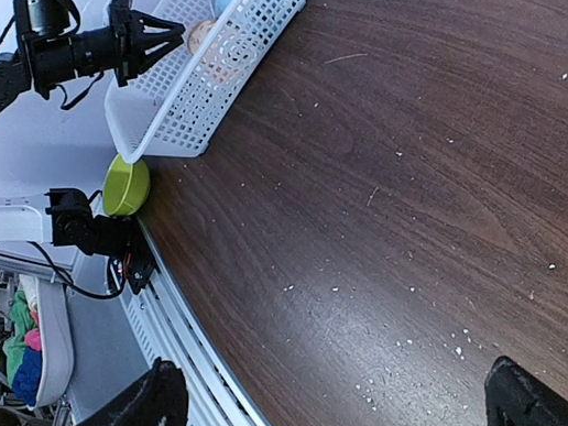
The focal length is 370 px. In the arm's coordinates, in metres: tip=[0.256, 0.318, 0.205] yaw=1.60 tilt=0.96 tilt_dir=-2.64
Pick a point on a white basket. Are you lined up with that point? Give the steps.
White basket: pixel (170, 111)
Going straight down, the gripper lands at: (480, 346)
Error right in the image: about -0.275 m
Error up in the image: about 0.251 m
Image right, in the arm's axes = (cos(yaw), sin(yaw)) = (cos(1.60), sin(1.60)) = (-0.029, 1.000)
Image up, in the arm's axes = (-sin(yaw), cos(yaw)) = (-1.000, -0.029)
Move = error right * image right + error up * image up = -0.275 * (-0.029, 1.000) + 0.251 * (-1.000, -0.029) = (-0.243, -0.282) m
New position = tip + move = (0.256, 0.318) + (-0.243, -0.282) = (0.013, 0.036) m
Length of the move = sqrt((-0.243)^2 + (-0.282)^2) = 0.372 m
Lined up (within 0.02 m)? 0.372 >= 0.02, so no
